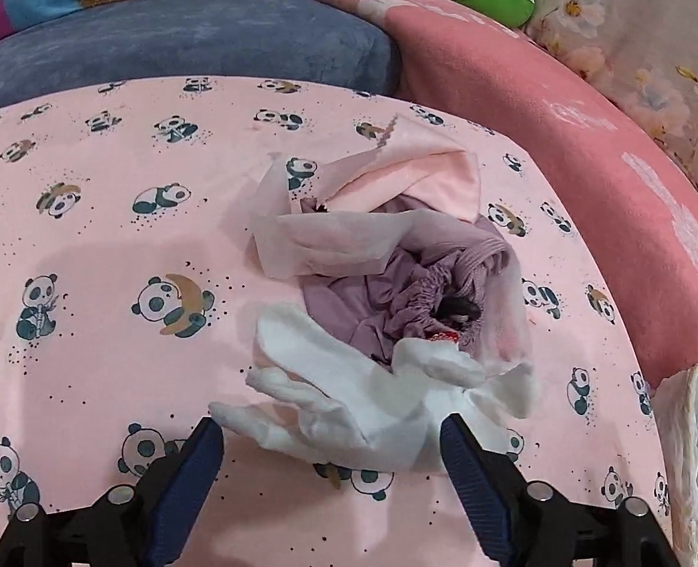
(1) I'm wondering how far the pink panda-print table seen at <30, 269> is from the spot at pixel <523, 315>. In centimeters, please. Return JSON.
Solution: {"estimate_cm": 24.4}
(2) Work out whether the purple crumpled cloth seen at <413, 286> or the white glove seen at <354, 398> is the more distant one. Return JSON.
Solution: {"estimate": "purple crumpled cloth"}
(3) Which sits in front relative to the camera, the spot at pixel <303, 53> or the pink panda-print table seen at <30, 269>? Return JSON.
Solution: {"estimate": "pink panda-print table seen at <30, 269>"}
